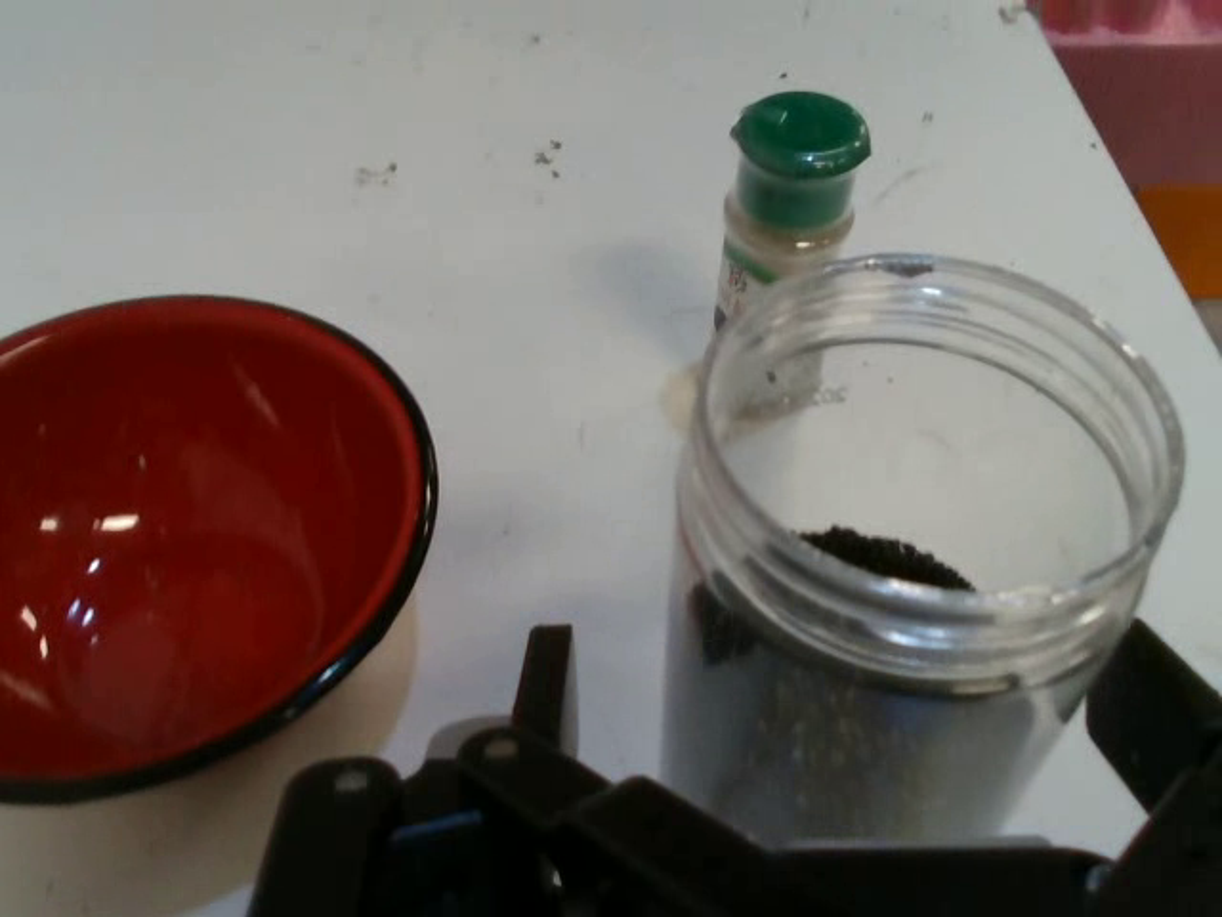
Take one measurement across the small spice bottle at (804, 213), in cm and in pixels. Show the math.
Actual span ≈ 3.8 cm
Opposite edges: (724, 205), (851, 218)
Apparent span = √((851 - 724)² + (218 - 205)²) = 128 px
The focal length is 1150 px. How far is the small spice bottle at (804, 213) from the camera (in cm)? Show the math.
Distance from the camera = focal length × actual span / apparent span = 1150 × 3.8 / 128 = 34.1 cm
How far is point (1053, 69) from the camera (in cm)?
52.0
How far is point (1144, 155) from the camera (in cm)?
108.4
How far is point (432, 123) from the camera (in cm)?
50.1
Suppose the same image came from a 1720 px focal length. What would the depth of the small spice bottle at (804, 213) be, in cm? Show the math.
Distance from the camera = focal length × actual span / apparent span = 1720 × 3.8 / 128 = 51.1 cm
